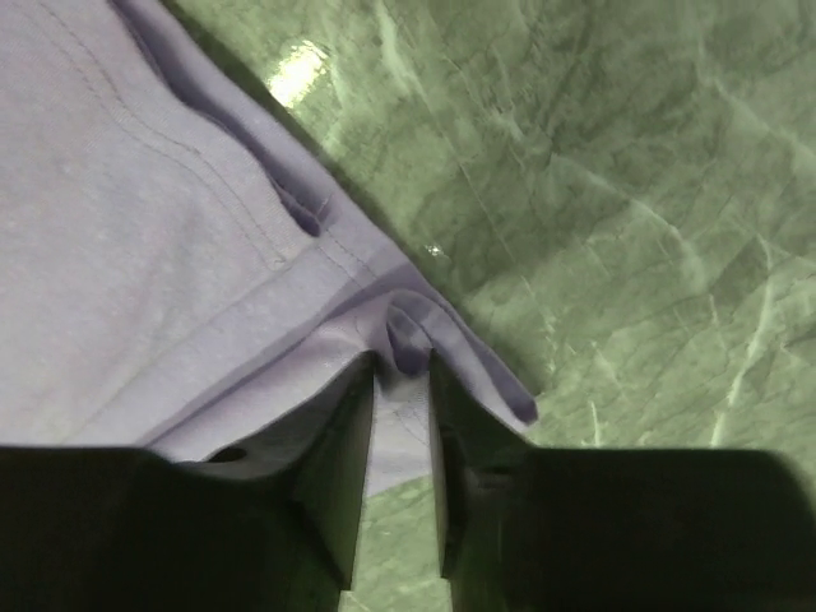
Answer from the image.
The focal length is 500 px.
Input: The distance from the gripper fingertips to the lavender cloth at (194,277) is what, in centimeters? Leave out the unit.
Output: 7.4
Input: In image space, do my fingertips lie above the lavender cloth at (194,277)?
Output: no
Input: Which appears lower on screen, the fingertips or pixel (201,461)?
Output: pixel (201,461)
